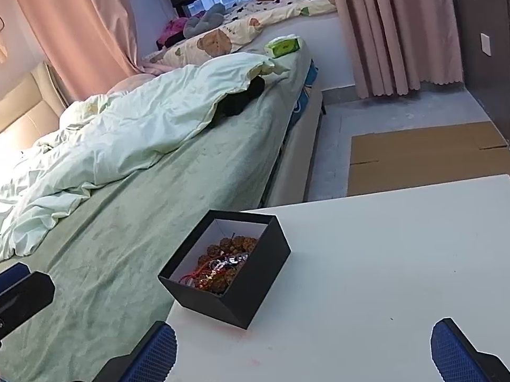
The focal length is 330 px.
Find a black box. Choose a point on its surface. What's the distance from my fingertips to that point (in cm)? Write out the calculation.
Where the fingertips would meet: at (304, 321), depth ~ 12.9 cm
Black box: at (235, 307), depth ~ 31.8 cm
Forward = object depth - fingertip depth = 31.8 - 12.9 = 18.9 cm
Right of the fingertips ~ -6.8 cm
Down from the fingertips ~ 3.9 cm
Total distance = sqrt(forward**2 + right**2 + down**2) = sqrt(18.9**2 + (-6.8)**2 + 3.9**2) = 20.5 cm
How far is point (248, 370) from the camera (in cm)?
29.8
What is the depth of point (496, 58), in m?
0.999
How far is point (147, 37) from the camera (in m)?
1.989
